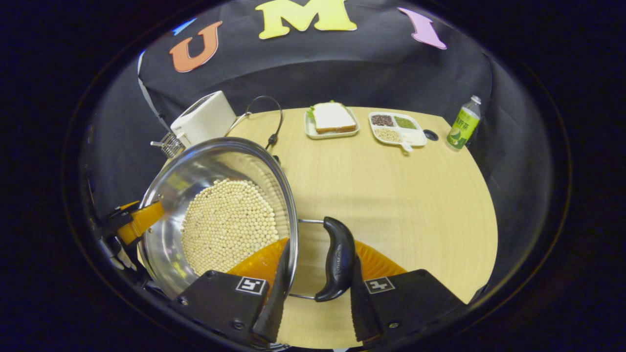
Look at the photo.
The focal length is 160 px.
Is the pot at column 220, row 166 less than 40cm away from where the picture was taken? Yes
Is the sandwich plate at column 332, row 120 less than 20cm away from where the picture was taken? No
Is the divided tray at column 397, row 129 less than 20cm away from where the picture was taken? No
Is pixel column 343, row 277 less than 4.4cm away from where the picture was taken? No
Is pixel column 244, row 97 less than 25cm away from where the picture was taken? No
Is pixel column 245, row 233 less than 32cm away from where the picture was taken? Yes
